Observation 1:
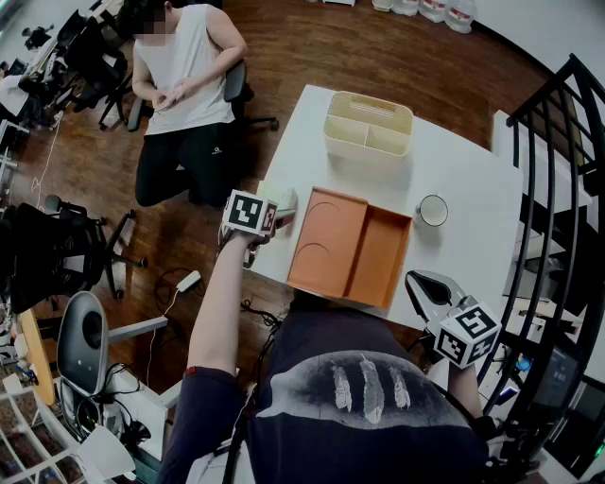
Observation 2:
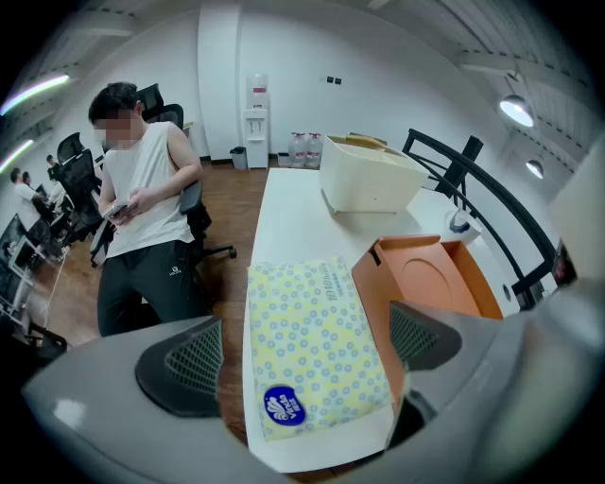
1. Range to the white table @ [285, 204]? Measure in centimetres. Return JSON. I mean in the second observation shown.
{"value_cm": 29.5}
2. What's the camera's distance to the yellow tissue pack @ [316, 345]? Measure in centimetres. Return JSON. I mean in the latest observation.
{"value_cm": 13.3}
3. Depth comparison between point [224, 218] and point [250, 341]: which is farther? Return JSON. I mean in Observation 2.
{"value": "point [224, 218]"}
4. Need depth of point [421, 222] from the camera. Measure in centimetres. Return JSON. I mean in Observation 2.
{"value_cm": 32.8}
